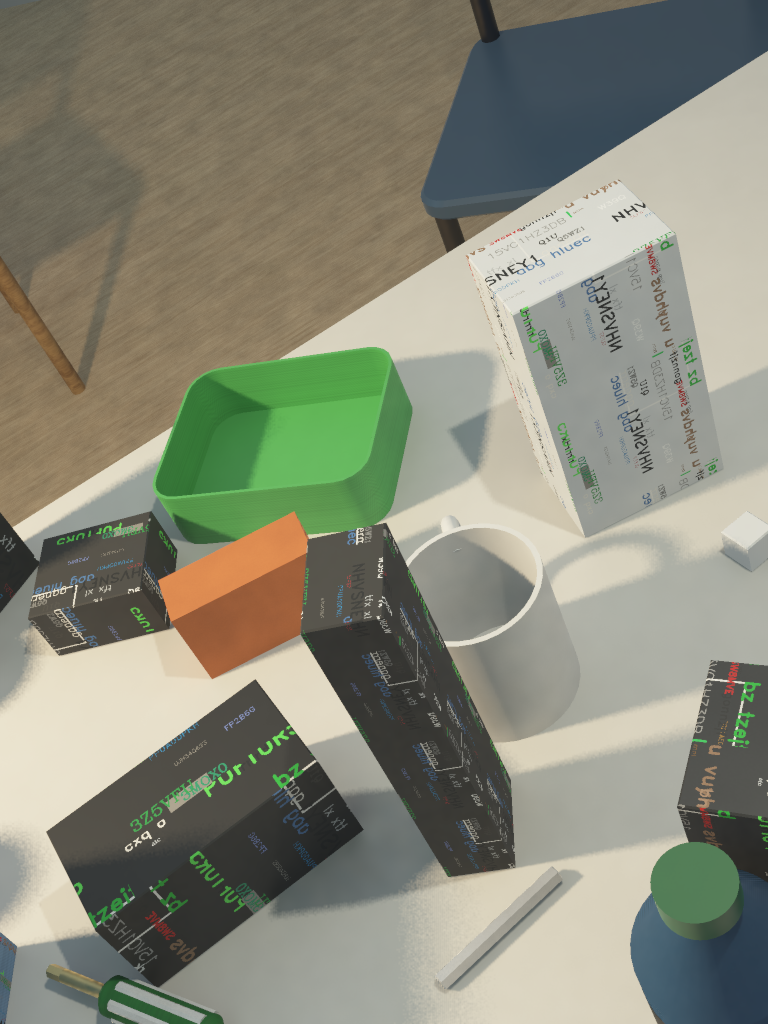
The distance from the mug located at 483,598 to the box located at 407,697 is 19.5 cm.
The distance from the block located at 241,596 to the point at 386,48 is 251.1 cm.
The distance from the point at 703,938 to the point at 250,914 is 30.5 cm.
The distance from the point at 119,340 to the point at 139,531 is 178.7 cm.
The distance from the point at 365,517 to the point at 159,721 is 18.1 cm.
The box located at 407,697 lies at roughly 55.5 cm from the camera.
